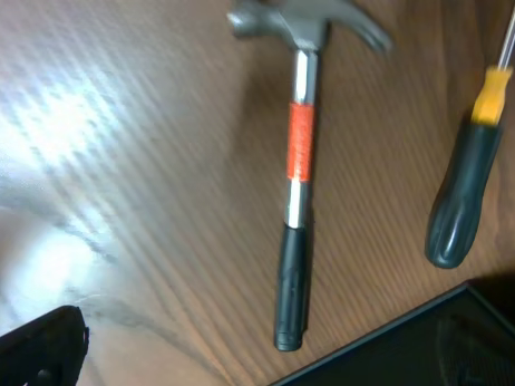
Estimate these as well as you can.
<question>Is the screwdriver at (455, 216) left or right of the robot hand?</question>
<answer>right</answer>
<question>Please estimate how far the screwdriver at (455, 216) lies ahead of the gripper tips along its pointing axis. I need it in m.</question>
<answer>0.084</answer>
